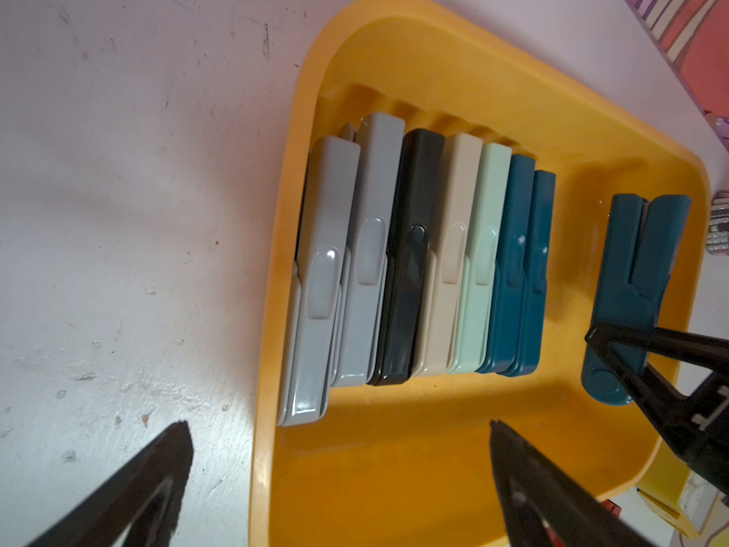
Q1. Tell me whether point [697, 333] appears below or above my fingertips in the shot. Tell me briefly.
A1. In the shot, point [697, 333] is above the fingertips.

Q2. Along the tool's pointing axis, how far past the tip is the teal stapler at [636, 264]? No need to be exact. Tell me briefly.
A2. Estimated 13cm.

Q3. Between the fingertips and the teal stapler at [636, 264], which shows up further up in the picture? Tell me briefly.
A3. In the picture, the teal stapler at [636, 264] appears further up.

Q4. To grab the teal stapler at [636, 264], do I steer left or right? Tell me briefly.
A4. My answer: right.

